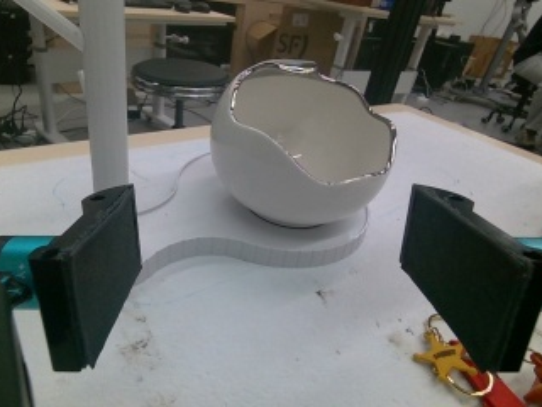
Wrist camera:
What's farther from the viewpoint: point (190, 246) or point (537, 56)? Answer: Point (537, 56)
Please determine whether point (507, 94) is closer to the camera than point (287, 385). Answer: No
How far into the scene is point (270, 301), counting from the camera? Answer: 23.1cm
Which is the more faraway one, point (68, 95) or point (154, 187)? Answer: Point (68, 95)
